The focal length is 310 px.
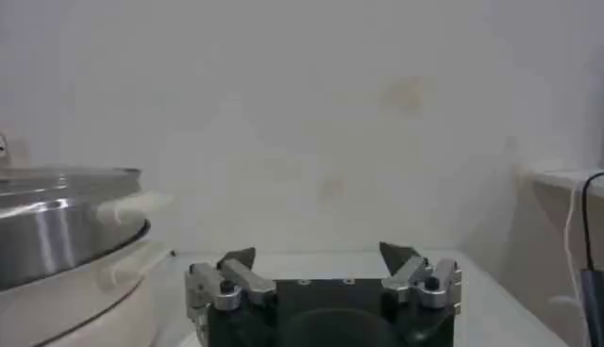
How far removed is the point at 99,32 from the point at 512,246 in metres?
0.981

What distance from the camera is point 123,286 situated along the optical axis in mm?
312

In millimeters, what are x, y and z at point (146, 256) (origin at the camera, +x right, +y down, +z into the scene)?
(-166, 83, 322)

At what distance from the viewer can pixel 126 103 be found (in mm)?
654

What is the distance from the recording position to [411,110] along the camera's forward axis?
621 mm

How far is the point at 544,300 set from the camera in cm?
67.0

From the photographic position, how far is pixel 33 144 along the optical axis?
0.687m

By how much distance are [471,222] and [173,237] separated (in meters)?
0.656

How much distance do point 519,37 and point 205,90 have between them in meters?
0.630

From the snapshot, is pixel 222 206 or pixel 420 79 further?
pixel 222 206

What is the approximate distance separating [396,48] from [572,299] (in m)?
0.508

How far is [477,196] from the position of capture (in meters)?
0.643

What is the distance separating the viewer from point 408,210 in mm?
655

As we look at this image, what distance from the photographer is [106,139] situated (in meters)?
0.671

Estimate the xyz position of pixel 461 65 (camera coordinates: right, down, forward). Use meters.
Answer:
(0.311, -0.221, 0.601)

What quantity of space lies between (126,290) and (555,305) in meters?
0.604

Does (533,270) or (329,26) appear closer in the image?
(329,26)

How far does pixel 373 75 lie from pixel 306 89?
13.6 centimetres

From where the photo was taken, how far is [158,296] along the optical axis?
51.7 centimetres

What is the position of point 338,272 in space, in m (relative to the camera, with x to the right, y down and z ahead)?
(0.063, 0.175, 0.566)
